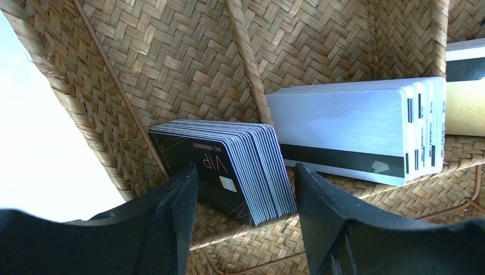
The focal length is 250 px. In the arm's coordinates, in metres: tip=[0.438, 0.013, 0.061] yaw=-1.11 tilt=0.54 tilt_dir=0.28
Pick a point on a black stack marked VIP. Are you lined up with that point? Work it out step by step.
Black stack marked VIP: at (223, 166)
Going straight down, the gripper lands at: (246, 169)
Error right in the image ~ -0.014 m
Error up in the image ~ 0.012 m
Image right, in the arm's axes = (cos(yaw), sin(yaw)) = (cos(-1.11), sin(-1.11)) = (0.445, -0.896)
Image up, in the arm's axes = (-sin(yaw), cos(yaw)) = (0.896, 0.445)
Move = error right * image right + error up * image up = -0.014 * (0.445, -0.896) + 0.012 * (0.896, 0.445) = (0.005, 0.018) m
New position = tip + move = (0.438, 0.013) + (0.005, 0.018) = (0.443, 0.031) m
Length of the move = sqrt(0.005**2 + 0.018**2) = 0.019 m
Lined up (within 0.02 m)? 0.019 < 0.02, so yes
